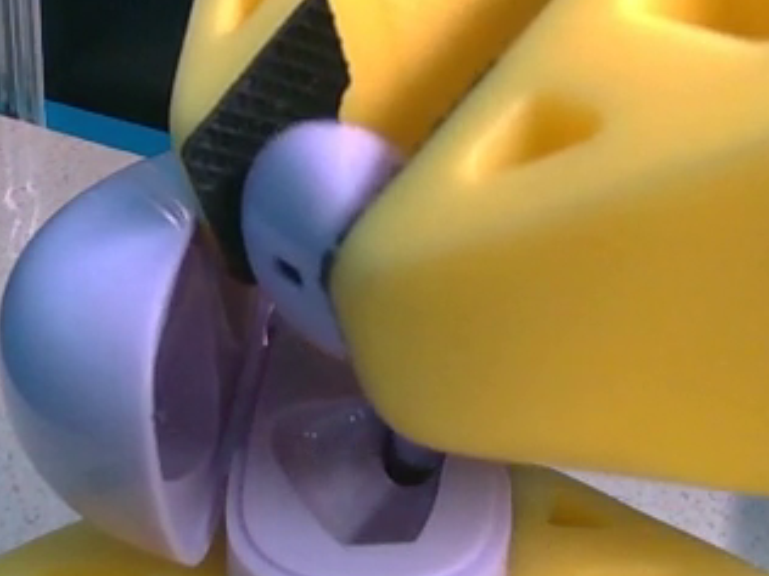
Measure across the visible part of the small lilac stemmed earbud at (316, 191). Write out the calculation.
Real size ≈ 1.3 cm
Opposite edges: (282, 314), (336, 122)
Size in pixels = √((336 - 282)² + (314 - 122)²) = 199 px
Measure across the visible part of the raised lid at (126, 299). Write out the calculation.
Real size ≈ 2.7 cm
Opposite edges: (93, 521), (148, 158)
Size in pixels = √((148 - 93)² + (521 - 158)²) = 367 px
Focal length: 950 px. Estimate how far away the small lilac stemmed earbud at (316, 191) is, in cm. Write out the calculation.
Depth = focal length × real size / size in pixels = 950 × 1.3 / 199 = 6.2 cm
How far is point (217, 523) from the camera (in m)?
0.069
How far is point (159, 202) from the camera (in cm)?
6.8
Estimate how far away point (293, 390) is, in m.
0.072
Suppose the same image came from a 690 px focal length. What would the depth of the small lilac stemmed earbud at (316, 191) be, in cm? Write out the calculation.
Depth = focal length × real size / size in pixels = 690 × 1.3 / 199 = 4.5 cm
